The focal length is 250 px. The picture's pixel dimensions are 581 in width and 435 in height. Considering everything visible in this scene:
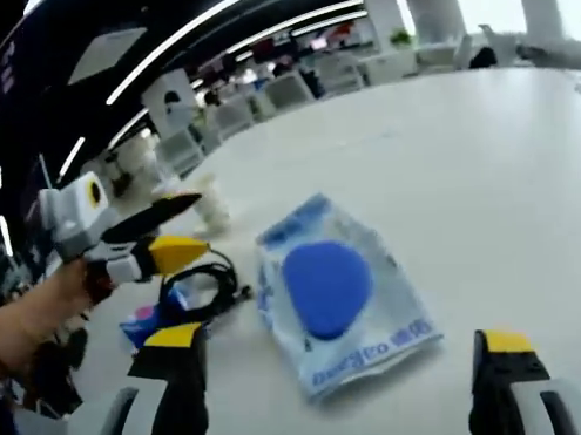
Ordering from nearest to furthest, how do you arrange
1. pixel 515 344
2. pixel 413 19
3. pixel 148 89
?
pixel 515 344, pixel 413 19, pixel 148 89

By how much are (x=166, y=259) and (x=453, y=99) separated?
676 millimetres

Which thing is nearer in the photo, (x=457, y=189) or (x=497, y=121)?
(x=457, y=189)

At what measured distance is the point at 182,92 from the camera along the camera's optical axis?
462.9 cm

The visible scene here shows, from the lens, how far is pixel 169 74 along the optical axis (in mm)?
4379

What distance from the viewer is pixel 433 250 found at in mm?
201

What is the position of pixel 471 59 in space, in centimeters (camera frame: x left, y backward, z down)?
(-147.0, -138.8, -141.2)

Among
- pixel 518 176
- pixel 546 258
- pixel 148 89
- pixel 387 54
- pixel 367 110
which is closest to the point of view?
pixel 546 258

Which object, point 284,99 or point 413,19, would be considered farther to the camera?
point 413,19

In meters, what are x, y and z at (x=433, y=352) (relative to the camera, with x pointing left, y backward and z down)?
(-0.096, -0.134, 0.096)

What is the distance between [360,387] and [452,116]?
51.0 cm

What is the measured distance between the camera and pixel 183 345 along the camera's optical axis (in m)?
0.08

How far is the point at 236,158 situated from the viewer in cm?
74.3

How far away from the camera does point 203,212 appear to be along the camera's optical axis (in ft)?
1.27

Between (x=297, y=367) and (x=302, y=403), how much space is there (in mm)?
31

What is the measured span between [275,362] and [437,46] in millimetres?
3533

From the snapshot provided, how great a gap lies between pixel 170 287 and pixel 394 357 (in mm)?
252

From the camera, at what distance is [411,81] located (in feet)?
2.48

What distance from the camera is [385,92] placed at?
737 mm

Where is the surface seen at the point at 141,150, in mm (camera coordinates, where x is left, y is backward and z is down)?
(3222, -4460, -1383)

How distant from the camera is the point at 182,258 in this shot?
182 mm

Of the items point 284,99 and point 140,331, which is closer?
point 140,331

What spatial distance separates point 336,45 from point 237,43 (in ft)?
7.46
